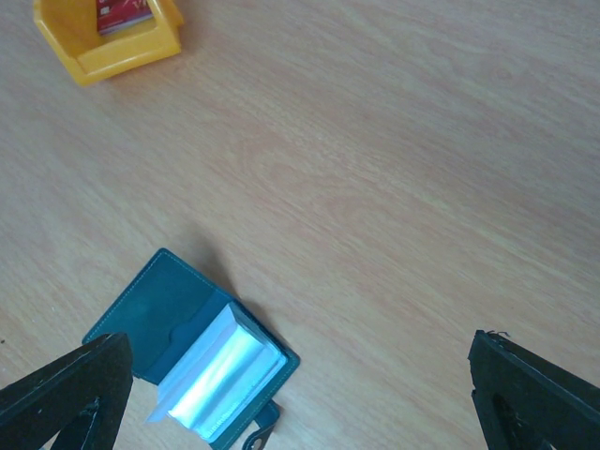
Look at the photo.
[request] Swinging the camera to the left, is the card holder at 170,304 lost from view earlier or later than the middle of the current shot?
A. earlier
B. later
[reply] B. later
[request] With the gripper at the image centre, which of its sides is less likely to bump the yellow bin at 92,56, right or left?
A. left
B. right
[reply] B. right
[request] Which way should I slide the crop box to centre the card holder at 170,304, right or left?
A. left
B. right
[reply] A. left
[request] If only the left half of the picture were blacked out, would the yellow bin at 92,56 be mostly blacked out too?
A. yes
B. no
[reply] A. yes
